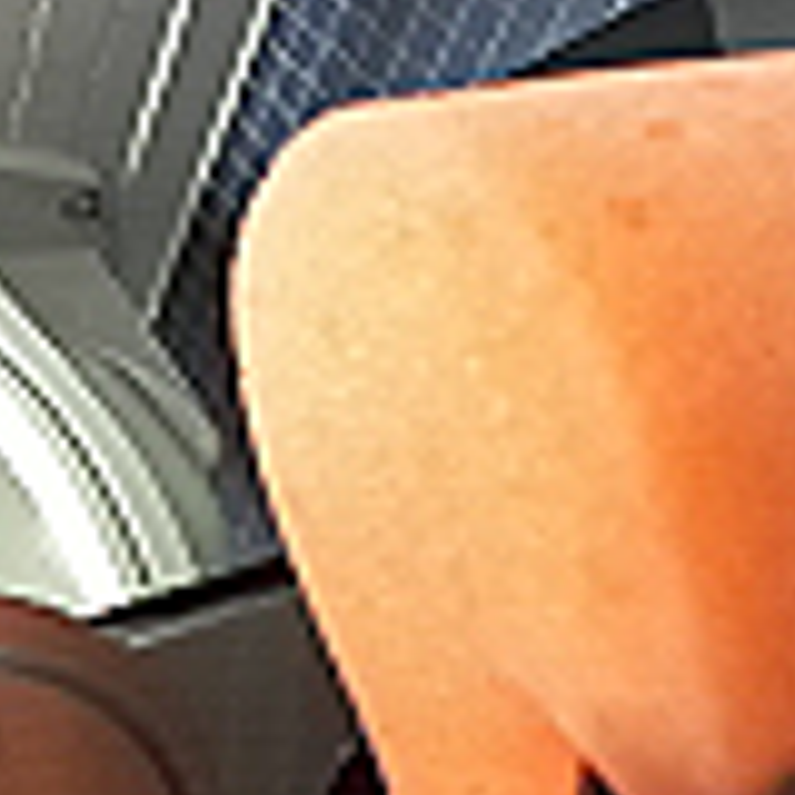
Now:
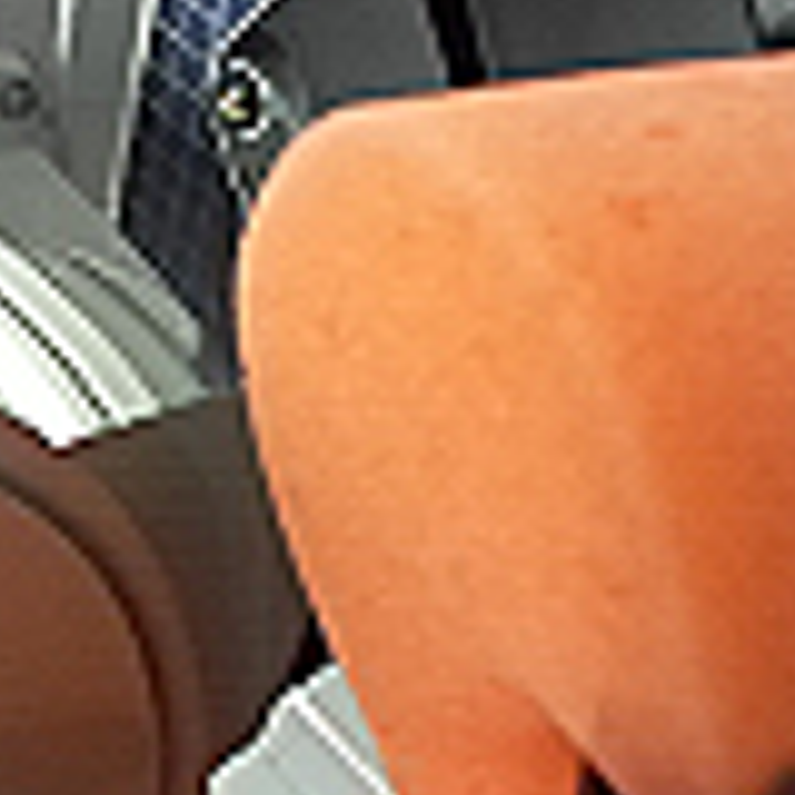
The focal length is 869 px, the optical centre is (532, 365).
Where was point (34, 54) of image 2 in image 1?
[107, 167]
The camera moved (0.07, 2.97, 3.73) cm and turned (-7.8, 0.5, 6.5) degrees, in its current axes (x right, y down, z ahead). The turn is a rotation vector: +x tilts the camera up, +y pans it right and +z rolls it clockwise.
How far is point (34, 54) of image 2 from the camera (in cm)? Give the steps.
Match in image 1: (107, 167)
Lens distortion: small
Without the rotation = (107, 167) rotated by (7.8, -0.5, -6.5) degrees = (54, 90)
Disparity in y = 90 − 54 = 36 px
Pixels from centre = 90 − 365 = -275 px
Depth = (focal length × move down − pixels from centre × move ahead) ÷ disparity = (869 × 2.97 − (-275) × 3.73) ÷ 36 = (2580.93 − (-1025.75)) ÷ 36 = 3606.68 ÷ 36 = 100.2 cm
